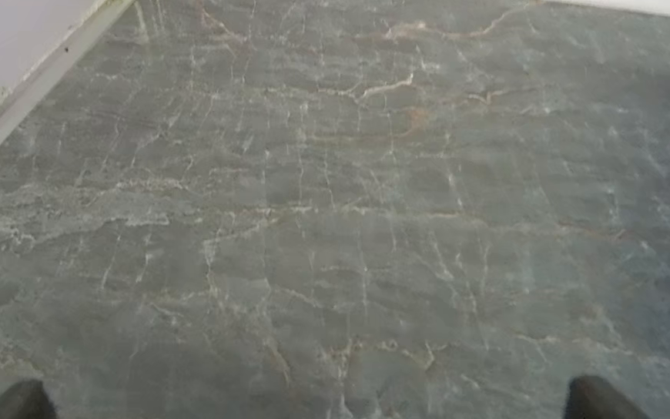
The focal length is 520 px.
Out of the spot at (317, 307) and the spot at (212, 187), closest to the camera is the spot at (317, 307).
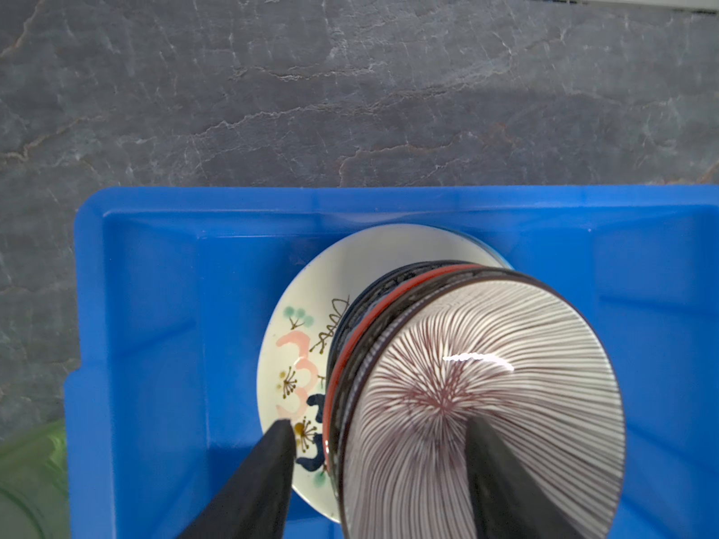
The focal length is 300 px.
Out of the spot at (599, 426) and the spot at (183, 78), closest to the camera is the spot at (599, 426).
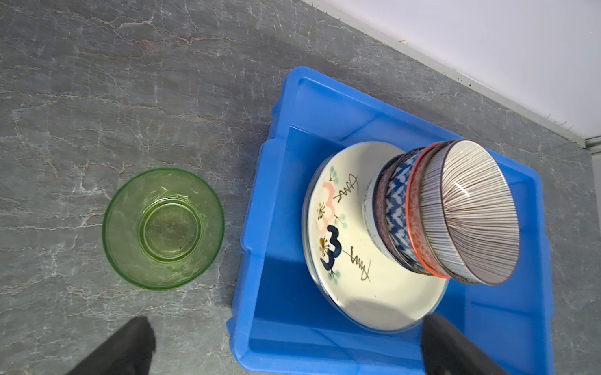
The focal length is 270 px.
Out of the spot at (318, 4) and the spot at (596, 98), closest to the camera is the spot at (318, 4).
